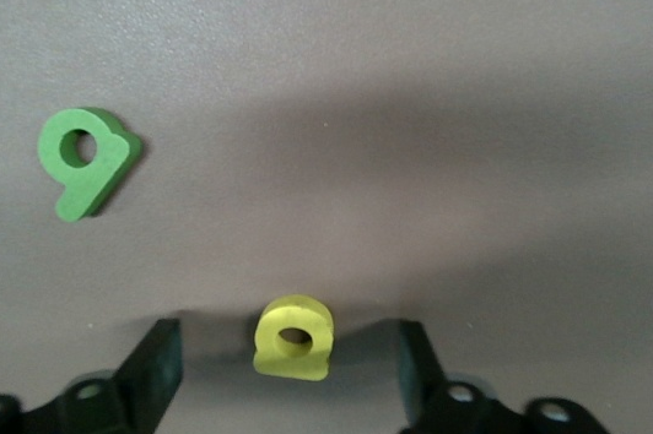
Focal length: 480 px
Please say distance from gripper finger tip until the yellow round-bowled letter located at (292, 335). Use mm. Digits only.
11
